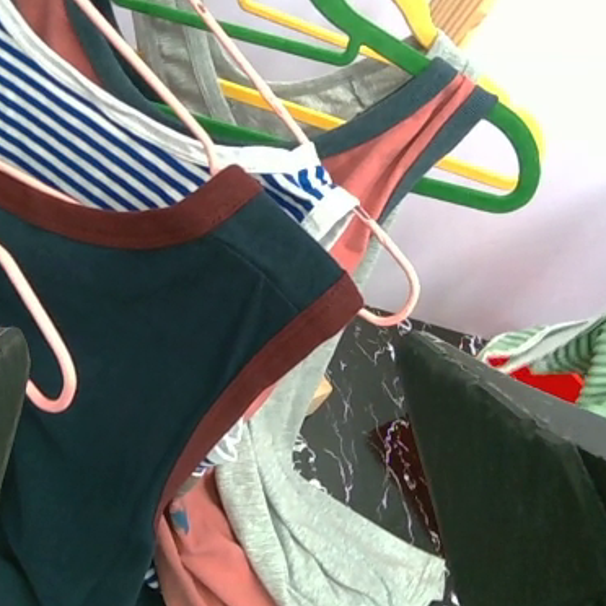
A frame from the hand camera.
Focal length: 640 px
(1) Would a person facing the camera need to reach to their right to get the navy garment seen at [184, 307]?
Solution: yes
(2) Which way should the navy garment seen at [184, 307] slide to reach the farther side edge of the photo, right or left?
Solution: right
